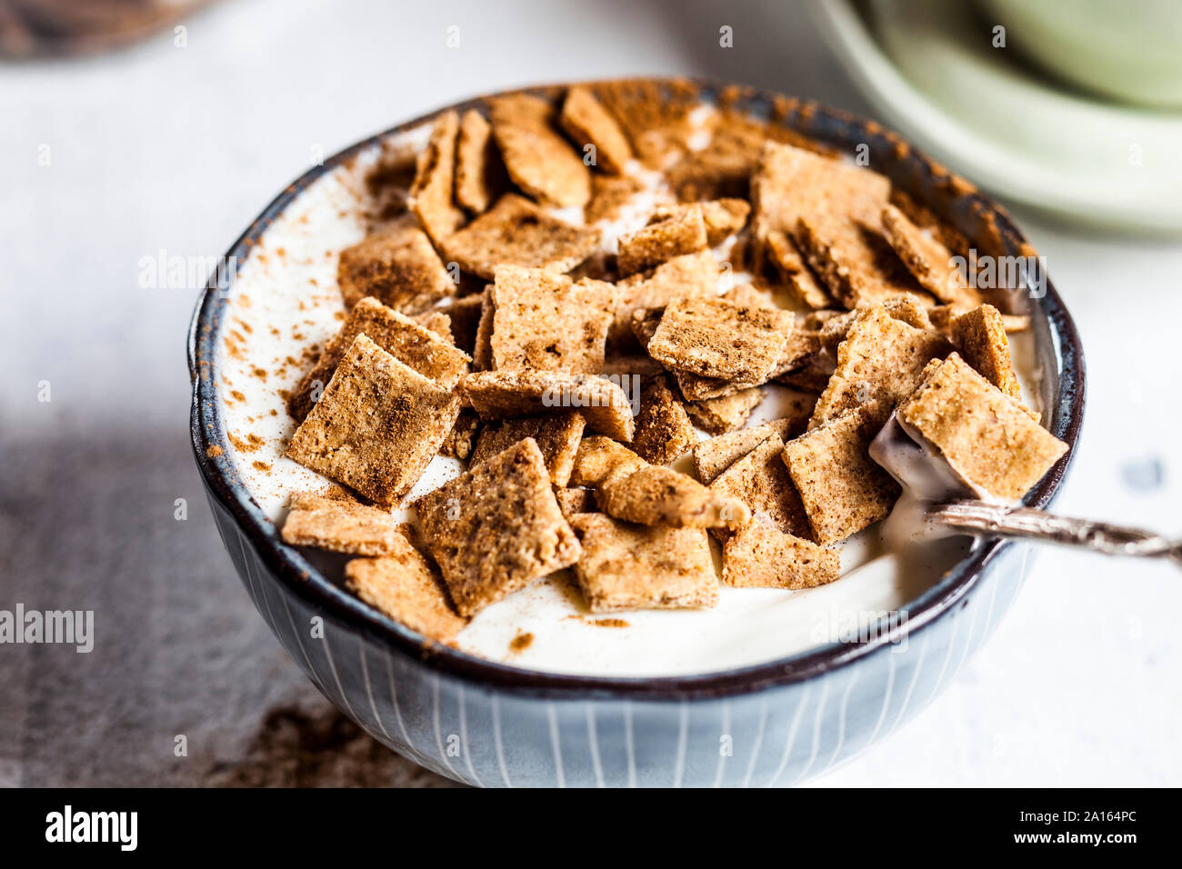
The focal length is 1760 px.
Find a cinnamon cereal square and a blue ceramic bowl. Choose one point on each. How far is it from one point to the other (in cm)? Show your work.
Cinnamon cereal square: at (496, 527), depth: about 25.7 cm
Blue ceramic bowl: at (636, 712), depth: about 24.0 cm
Offset across the image: about 3.1 cm
Depth offset = 25.7 - 24.0 = 1.7 cm
Distance = sqrt(offset across the image^2 + depth offset^2) = sqrt(3.1^2 + 1.7^2) = 3.5 cm
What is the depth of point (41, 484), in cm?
36.4
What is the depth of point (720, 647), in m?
0.25
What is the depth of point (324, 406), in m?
0.28
